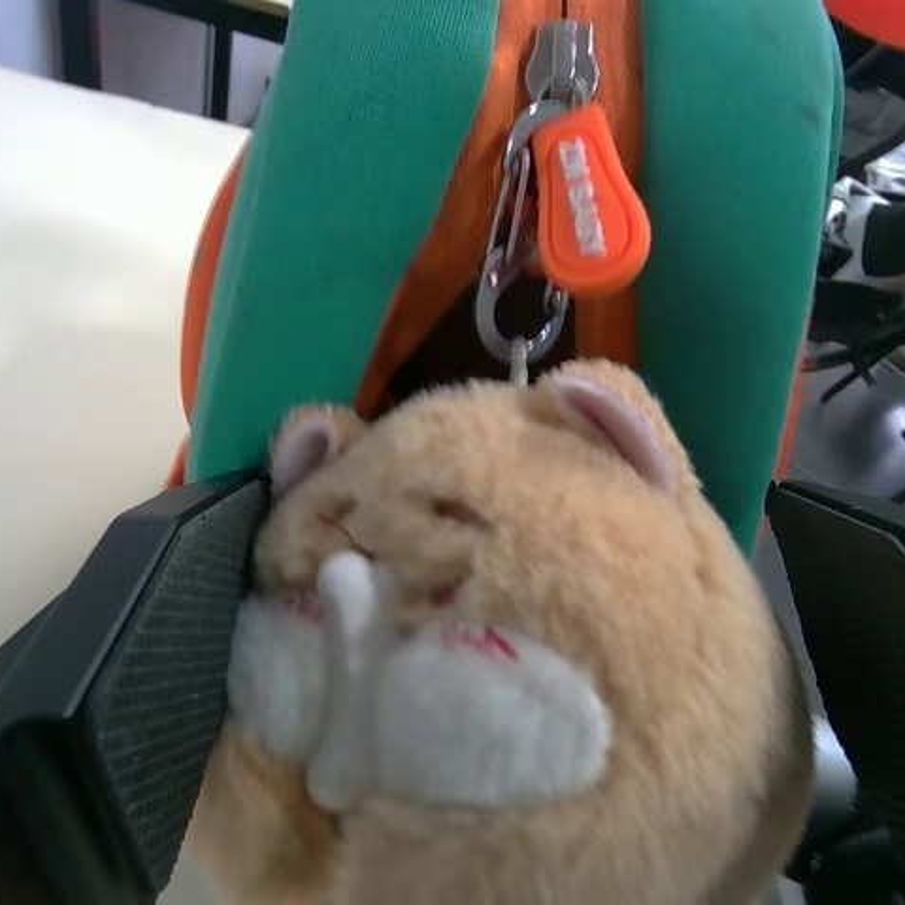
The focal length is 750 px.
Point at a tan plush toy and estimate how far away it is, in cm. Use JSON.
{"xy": [517, 683], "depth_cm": 6.6}
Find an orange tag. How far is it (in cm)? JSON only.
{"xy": [592, 217], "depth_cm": 9.3}
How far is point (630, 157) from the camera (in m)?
0.10
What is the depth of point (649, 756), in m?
0.07
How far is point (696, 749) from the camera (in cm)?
6.6
